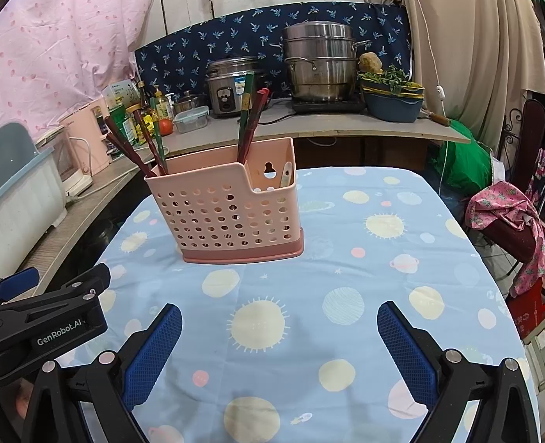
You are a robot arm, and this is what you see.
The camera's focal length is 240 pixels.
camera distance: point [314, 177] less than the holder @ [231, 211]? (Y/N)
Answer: N.
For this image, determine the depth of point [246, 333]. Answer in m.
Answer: 0.243 m.
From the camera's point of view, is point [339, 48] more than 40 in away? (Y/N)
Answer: N.
